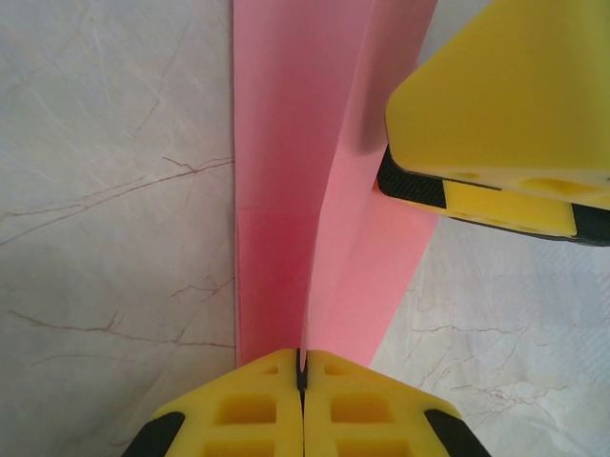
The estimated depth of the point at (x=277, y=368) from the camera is 7.9cm.
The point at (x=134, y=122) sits 8.2cm from the camera.
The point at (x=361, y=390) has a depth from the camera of 7.0cm.
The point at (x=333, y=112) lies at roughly 11.5cm from the camera.
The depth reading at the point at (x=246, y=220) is 9.7cm.
